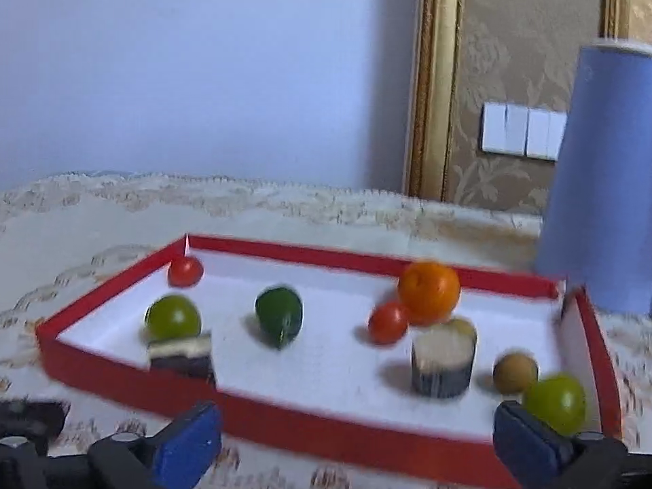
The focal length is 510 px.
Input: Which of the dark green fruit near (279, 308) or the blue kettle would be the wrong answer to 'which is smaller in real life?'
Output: the blue kettle
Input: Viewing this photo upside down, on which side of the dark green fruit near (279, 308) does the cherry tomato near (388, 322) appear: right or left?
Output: left
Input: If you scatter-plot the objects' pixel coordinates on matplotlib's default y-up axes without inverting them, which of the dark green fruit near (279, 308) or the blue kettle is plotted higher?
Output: the dark green fruit
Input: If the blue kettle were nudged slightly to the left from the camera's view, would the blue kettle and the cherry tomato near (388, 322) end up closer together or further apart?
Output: closer together
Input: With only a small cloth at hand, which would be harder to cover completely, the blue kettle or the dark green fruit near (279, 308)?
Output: the blue kettle
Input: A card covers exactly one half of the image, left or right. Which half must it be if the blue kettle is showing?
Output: left
